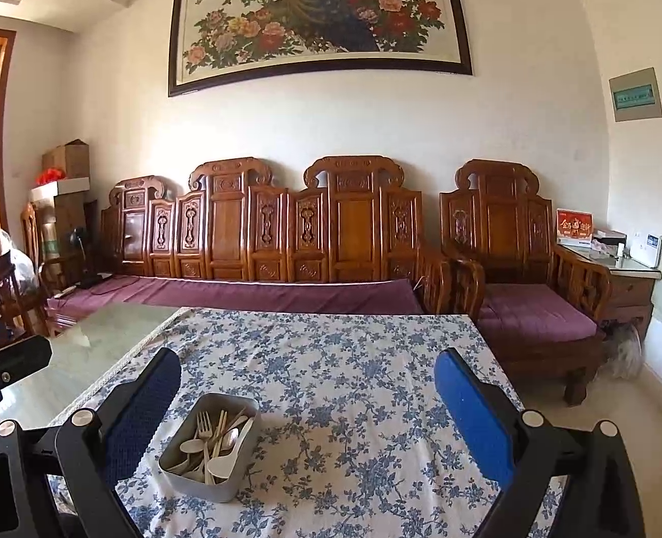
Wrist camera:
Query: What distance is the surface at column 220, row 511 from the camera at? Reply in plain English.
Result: Relative to the camera, the surface at column 220, row 511 sits at a depth of 338 mm.
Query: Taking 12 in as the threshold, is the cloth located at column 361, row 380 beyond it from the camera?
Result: yes
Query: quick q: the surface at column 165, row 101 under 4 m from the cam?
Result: yes
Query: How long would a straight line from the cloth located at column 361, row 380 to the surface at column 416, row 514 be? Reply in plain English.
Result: The cloth located at column 361, row 380 and the surface at column 416, row 514 are 355 mm apart.
